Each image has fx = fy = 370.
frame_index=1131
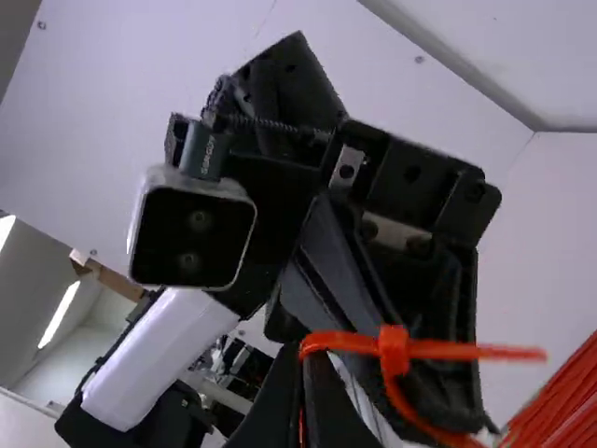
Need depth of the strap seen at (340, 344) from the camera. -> 9.0 centimetres
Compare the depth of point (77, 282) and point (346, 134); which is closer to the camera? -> point (346, 134)
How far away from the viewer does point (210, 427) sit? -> 38.3 centimetres
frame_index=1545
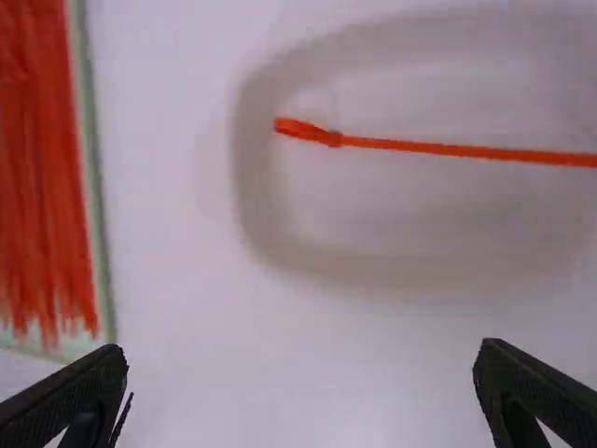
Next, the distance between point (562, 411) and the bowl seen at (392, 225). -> 15.5 centimetres
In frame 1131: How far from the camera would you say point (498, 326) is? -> 59.6 centimetres
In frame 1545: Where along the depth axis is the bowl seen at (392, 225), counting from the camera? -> 21.5 centimetres
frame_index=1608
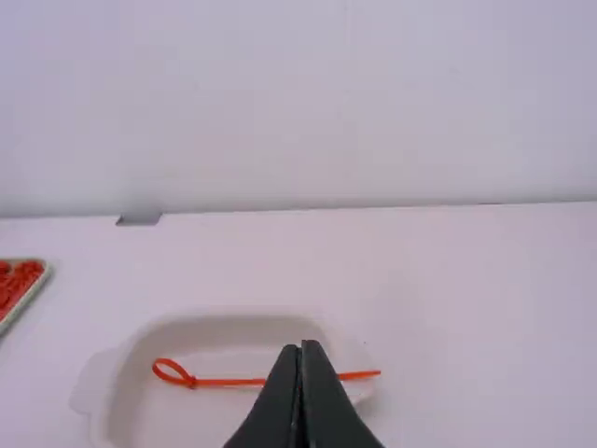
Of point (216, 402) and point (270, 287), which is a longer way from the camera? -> point (270, 287)
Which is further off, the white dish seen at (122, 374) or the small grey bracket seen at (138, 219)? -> the small grey bracket
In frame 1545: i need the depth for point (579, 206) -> 17.5 centimetres
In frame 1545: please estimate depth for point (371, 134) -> 21.2 centimetres
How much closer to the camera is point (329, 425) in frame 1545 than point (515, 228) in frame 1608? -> 28.7 centimetres
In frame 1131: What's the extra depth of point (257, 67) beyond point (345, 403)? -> 12.6 centimetres
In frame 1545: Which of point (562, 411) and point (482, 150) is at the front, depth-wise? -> point (562, 411)
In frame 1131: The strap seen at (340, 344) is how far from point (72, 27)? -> 87.3 centimetres
